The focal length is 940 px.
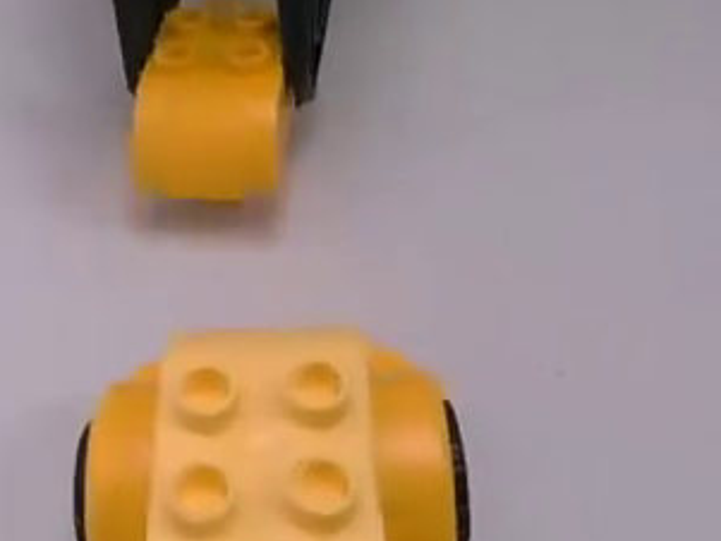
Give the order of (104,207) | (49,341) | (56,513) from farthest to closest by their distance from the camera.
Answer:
(104,207), (49,341), (56,513)

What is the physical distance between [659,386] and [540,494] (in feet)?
0.118

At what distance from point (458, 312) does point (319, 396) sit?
68 mm

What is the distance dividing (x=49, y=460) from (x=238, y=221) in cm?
7.2

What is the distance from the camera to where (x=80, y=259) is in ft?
0.694

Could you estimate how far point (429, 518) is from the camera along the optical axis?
142 millimetres

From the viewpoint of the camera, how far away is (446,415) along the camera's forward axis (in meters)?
0.156

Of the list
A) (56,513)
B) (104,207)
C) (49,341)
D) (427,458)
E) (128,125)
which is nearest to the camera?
(427,458)

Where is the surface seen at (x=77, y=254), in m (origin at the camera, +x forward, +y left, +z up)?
(0.213, 0.065, 0.004)

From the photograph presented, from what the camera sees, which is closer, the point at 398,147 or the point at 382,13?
the point at 398,147

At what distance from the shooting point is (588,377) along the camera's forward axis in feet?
0.629

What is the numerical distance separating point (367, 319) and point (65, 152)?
0.310ft

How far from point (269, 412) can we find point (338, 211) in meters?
0.092

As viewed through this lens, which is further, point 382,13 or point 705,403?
point 382,13

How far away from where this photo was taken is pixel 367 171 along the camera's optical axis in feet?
0.762

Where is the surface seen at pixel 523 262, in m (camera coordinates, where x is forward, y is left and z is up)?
(0.212, -0.036, 0.002)

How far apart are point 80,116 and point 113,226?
0.147 ft

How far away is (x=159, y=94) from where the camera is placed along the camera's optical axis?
20.3 cm

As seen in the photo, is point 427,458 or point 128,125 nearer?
point 427,458

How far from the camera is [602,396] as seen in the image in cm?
18.9

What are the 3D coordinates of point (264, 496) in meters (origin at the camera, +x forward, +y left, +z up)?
(0.129, 0.013, -0.031)

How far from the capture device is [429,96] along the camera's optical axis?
9.92 inches

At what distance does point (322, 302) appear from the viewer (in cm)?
20.4
